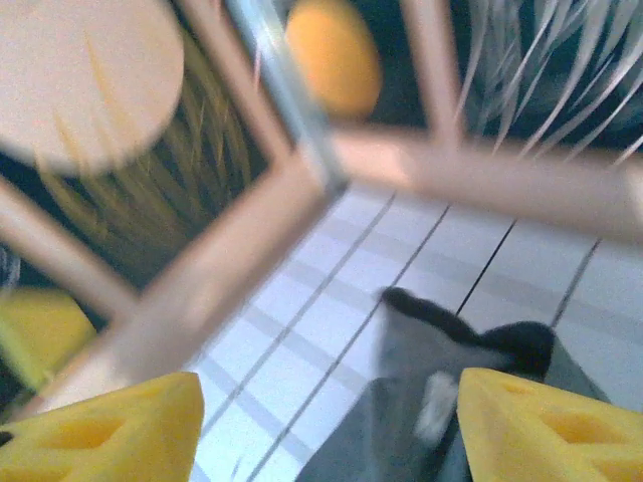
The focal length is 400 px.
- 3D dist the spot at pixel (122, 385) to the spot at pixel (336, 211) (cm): 44.3
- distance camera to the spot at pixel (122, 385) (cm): 58.8
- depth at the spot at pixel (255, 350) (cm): 57.6
